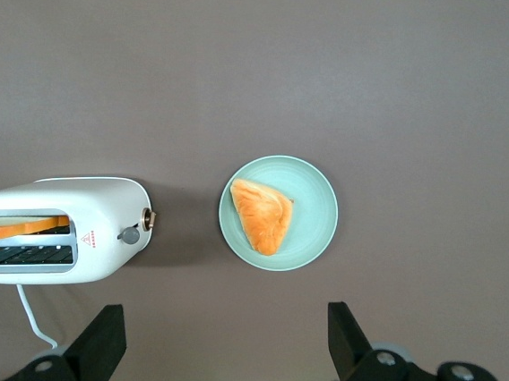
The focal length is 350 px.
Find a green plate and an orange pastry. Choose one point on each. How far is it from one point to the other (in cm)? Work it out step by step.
Green plate: pixel (314, 236), depth: about 58.9 cm
Orange pastry: pixel (263, 215), depth: about 55.3 cm
Offset in the image plane: about 9.9 cm
Depth offset = 58.9 - 55.3 = 3.6 cm
Distance = sqrt(offset in the image plane^2 + depth offset^2) = sqrt(9.9^2 + 3.6^2) = 10.5 cm
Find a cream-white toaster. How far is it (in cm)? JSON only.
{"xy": [51, 230], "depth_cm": 47.2}
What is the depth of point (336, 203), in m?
0.57
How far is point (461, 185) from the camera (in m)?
0.58
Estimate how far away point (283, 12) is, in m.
0.56
